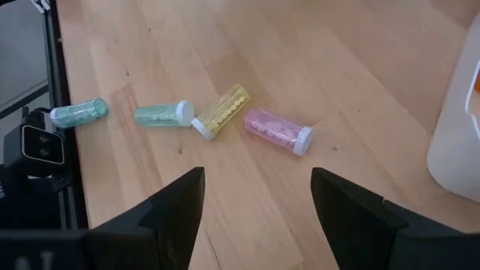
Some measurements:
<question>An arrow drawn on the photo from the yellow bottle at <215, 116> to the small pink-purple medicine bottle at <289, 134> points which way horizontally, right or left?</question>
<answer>Right.</answer>
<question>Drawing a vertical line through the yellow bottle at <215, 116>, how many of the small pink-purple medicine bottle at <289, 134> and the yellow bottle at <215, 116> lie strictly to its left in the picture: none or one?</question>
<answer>None.</answer>
